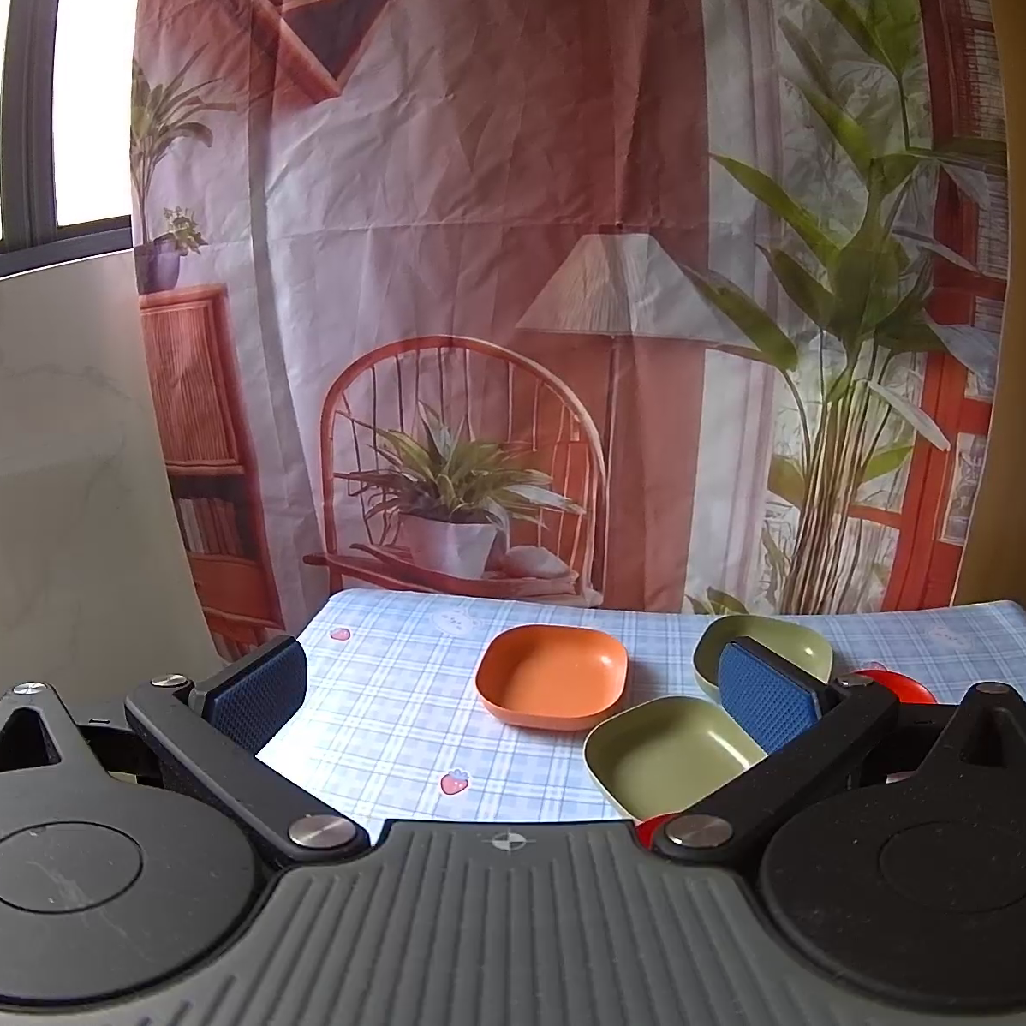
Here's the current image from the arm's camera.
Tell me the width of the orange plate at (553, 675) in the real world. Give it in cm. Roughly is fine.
15
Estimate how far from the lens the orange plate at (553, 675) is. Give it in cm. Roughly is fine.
67
